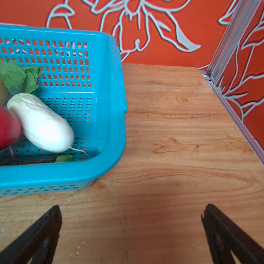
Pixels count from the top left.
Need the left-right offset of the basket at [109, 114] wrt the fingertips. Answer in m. left by 0.020m
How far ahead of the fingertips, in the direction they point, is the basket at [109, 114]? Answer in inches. 2.6in
